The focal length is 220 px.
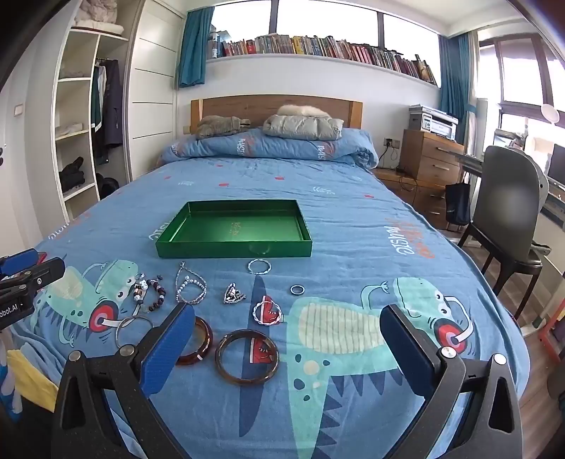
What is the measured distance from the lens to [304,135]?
1334mm

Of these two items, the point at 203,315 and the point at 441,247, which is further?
the point at 441,247

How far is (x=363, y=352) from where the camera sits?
238 mm

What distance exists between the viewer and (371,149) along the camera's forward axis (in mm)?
1382

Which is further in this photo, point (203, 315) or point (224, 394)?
point (203, 315)

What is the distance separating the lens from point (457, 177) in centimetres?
147.0

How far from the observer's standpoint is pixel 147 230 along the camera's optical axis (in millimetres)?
466

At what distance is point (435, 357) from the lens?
0.189 ft

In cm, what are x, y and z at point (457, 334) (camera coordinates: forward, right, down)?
(23.4, 26.1, 14.3)

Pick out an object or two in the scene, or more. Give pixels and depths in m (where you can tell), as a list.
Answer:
- small ring (297, 289)
- chair (504, 211)
- beaded bracelet (160, 298)
- thin silver bangle (133, 326)
- brooch (233, 293): 0.304 m
- empty green tray (233, 247): 0.379 m

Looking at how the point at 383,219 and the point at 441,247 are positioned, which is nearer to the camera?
the point at 441,247

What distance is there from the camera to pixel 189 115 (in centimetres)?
171.4

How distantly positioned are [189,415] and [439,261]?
53.6 cm

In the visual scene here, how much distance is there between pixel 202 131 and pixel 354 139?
1.088m

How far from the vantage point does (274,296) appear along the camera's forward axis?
31.6cm

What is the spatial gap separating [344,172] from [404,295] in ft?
3.311

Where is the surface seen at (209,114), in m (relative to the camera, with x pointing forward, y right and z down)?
(1.673, -0.717, -1.162)

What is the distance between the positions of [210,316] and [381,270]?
304 mm
